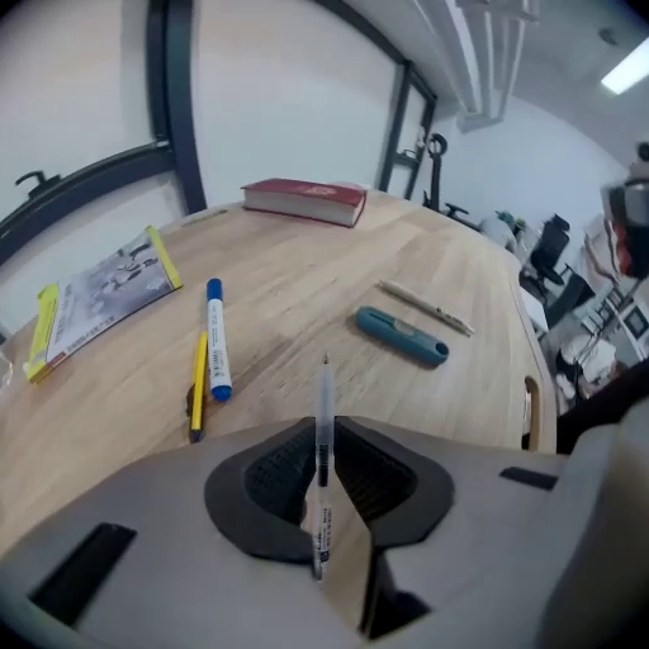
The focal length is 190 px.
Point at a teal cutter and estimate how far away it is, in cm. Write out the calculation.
Position in the image: (401, 337)
Opposite edges: (355, 314), (445, 359)
Size in pixels = sqrt((445 - 355)^2 + (359 - 314)^2) = 101 px
True size: about 10.5 cm
Depth = focal length * true size / size in pixels = 190 * 10.5 / 101 = 19.8 cm
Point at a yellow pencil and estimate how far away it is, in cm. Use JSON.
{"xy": [198, 382], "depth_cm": 13.6}
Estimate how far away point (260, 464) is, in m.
0.063
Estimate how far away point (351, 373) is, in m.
0.170
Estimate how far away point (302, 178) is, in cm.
93.3
